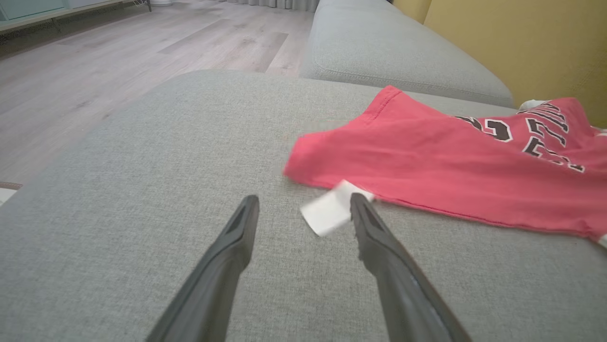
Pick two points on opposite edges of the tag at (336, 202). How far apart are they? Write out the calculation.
Physical size: about 3.1 cm
Endpoints: (329, 190), (348, 221)
Size in the image = sqrt((348 - 329)^2 + (221 - 190)^2) = 36 px
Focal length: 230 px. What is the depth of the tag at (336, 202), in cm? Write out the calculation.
Depth = focal length * physical size / size in the image = 230 * 3.1 / 36 = 19.8 cm
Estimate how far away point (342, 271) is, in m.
0.153
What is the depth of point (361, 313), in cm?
13.9
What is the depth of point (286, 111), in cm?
28.9
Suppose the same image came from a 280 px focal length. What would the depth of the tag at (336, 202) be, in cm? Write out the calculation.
Depth = focal length * physical size / size in the image = 280 * 3.1 / 36 = 24.1 cm
